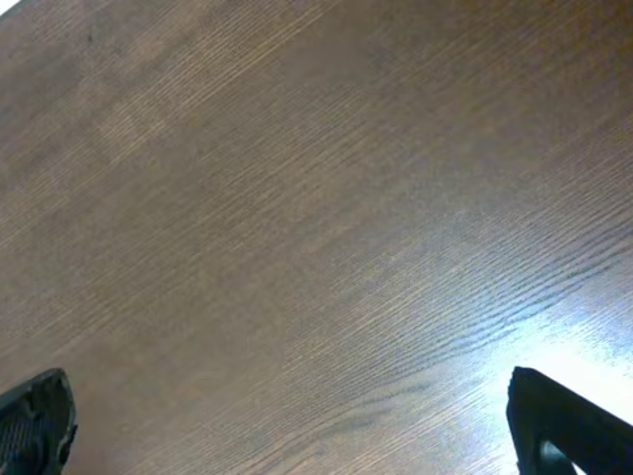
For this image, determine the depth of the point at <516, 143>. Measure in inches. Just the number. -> 12.7
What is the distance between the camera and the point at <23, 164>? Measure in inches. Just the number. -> 12.4
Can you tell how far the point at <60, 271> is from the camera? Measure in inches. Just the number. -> 12.6
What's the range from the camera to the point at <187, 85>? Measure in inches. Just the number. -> 12.5
